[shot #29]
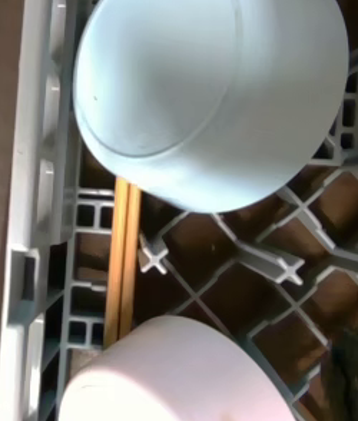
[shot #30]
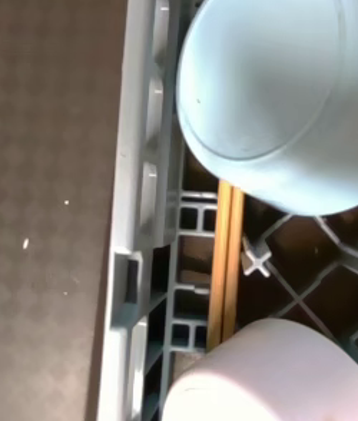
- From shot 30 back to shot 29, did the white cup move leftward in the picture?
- yes
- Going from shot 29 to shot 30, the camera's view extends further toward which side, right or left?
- left
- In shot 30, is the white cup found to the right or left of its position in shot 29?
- right
